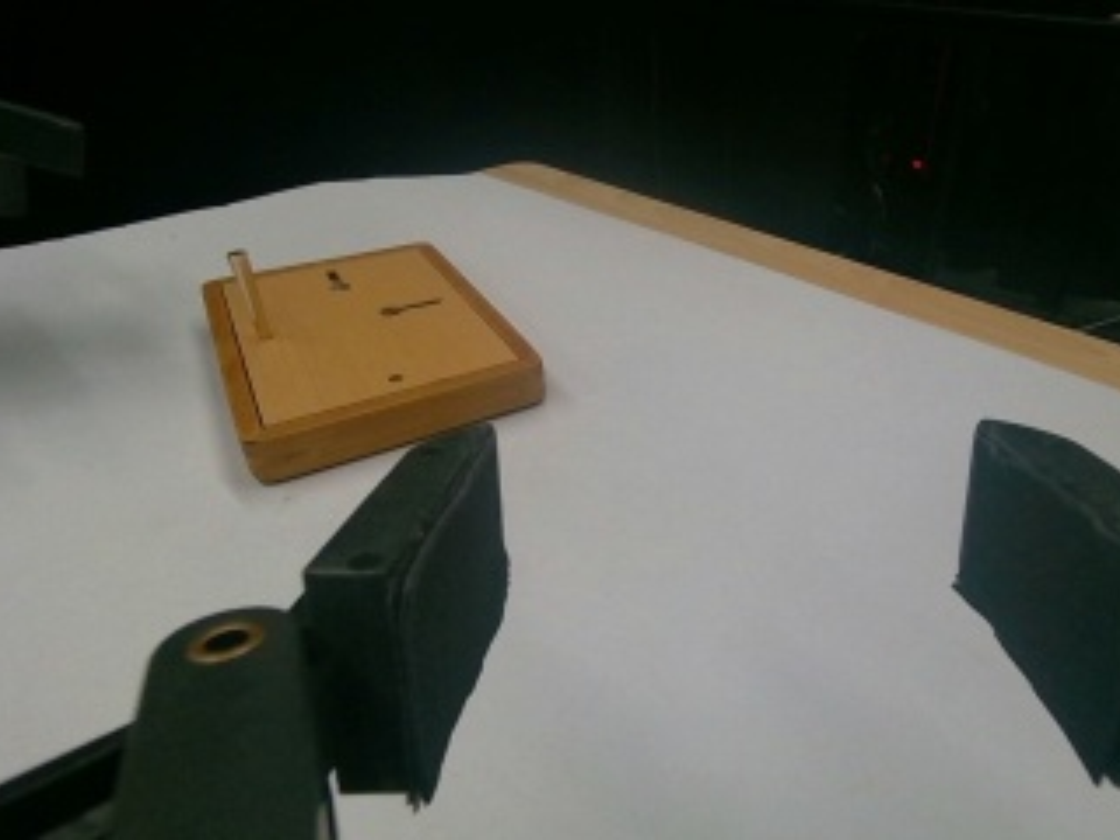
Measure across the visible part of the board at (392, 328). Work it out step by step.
Real size ≈ 12.1 cm
Endpoints: (224, 377), (486, 302)
Size in pixels = √((486 − 224)² + (377 − 302)²) = 273 px
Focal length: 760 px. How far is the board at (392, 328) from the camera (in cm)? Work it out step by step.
Distance = focal length × real size / size in pixels = 760 × 12.1 / 273 = 33.7 cm
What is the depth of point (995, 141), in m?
1.864
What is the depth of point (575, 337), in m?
0.383
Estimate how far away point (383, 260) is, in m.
0.426
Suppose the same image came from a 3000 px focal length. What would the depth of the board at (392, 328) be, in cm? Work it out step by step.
Distance = focal length × real size / size in pixels = 3000 × 12.1 / 273 = 133.0 cm
